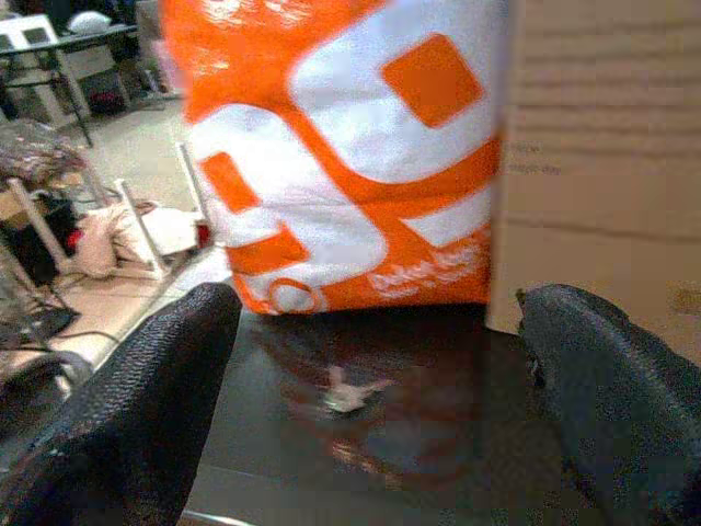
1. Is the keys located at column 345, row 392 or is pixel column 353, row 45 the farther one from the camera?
the keys located at column 345, row 392
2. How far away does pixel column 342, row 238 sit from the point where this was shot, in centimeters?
38.0 centimeters
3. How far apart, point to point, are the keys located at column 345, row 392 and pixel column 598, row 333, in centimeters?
31.9 centimeters
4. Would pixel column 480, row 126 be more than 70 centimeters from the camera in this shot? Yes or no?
no
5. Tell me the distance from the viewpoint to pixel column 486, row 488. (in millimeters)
298 millimeters
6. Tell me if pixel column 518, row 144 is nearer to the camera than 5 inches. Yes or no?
no
